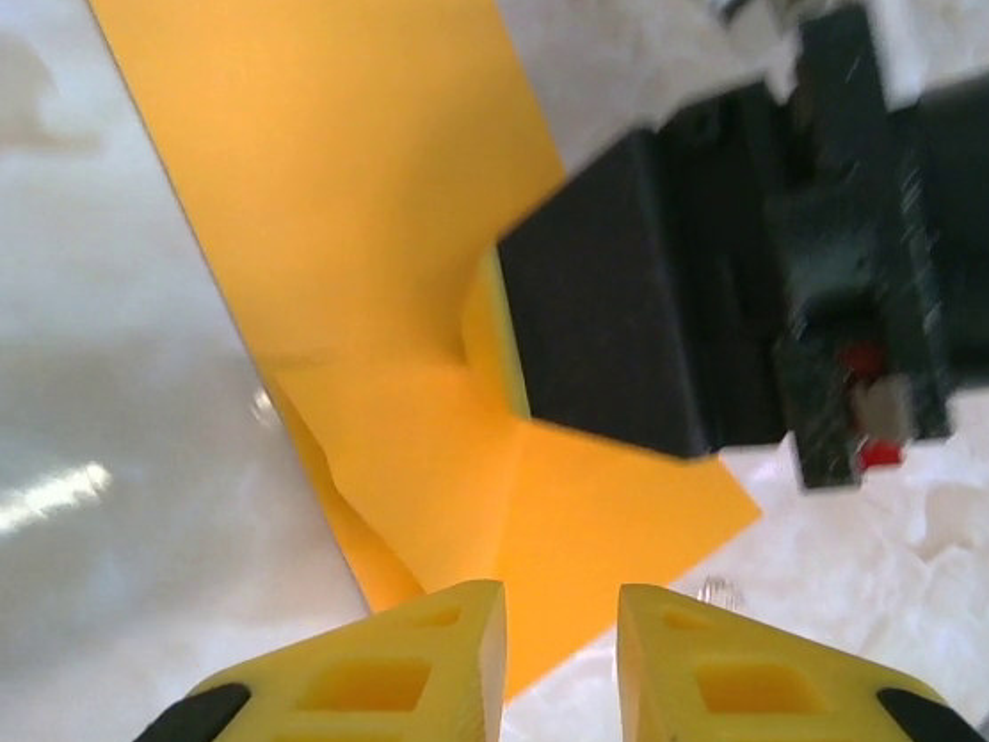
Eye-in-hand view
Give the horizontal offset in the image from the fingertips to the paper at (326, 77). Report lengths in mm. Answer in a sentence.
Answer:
The left-right offset of the paper at (326, 77) with respect to the end effector is 57 millimetres to the left.
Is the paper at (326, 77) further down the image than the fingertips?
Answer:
No.
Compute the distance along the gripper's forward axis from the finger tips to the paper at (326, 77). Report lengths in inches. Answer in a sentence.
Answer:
The forward offset of the paper at (326, 77) from the gripper's fingertips along the gripper's axis is 4.3 inches.
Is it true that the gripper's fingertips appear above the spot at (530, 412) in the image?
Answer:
No.
